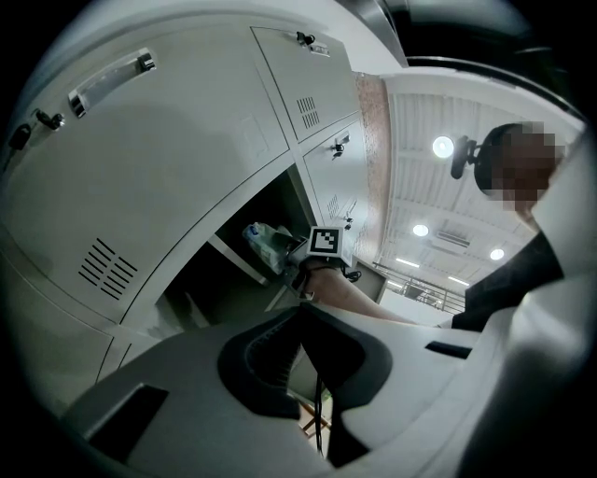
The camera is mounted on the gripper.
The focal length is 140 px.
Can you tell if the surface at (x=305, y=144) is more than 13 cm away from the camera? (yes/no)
Yes.
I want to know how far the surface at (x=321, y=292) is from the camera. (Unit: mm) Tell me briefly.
The surface at (x=321, y=292) lies at roughly 264 mm from the camera.
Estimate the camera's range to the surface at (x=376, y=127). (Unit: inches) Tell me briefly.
Seen from the camera, the surface at (x=376, y=127) lies at a depth of 68.4 in.
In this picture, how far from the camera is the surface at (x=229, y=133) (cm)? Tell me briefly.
Along the camera's viewing axis, the surface at (x=229, y=133) is 16.6 cm out.
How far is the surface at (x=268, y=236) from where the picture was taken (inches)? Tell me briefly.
Measured from the camera, the surface at (x=268, y=236) is 14.6 in away.
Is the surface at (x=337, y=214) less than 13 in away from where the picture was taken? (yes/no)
No.
